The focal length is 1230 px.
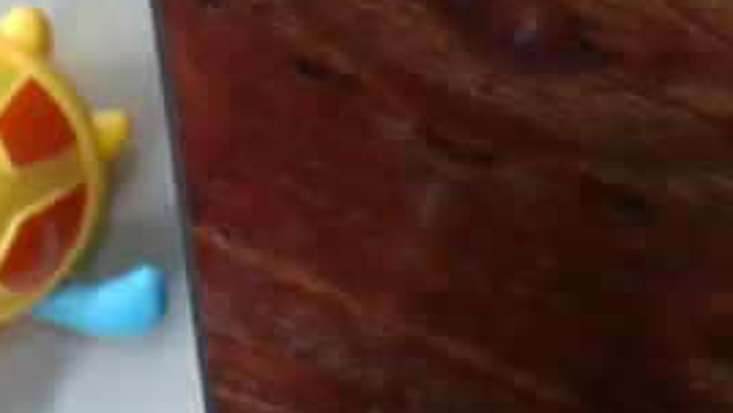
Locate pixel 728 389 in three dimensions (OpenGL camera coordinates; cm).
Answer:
(15.3, -7.8, -55.7)

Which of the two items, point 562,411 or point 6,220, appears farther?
point 562,411

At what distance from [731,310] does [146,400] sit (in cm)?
32.0

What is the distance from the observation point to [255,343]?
0.575m

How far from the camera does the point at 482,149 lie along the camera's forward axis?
551 mm

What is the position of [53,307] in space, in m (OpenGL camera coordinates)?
(-0.074, -0.024, -0.286)

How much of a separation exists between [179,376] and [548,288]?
280 millimetres

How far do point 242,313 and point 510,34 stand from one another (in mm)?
175

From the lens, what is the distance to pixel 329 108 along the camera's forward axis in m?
0.554

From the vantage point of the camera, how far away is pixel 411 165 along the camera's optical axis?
55.4 cm

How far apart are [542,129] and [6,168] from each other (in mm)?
331

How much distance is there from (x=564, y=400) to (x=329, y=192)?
0.138 metres

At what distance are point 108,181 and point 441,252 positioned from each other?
0.915 ft

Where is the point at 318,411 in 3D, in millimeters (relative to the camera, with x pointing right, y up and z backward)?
(-22, -95, -577)

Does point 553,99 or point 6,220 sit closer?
point 6,220

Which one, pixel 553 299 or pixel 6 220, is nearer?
pixel 6 220

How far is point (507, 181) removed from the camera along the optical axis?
1.810ft

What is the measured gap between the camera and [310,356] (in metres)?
0.573

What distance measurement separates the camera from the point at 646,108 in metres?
0.541

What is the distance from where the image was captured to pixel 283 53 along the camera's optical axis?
55.2 centimetres

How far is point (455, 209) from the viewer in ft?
1.823
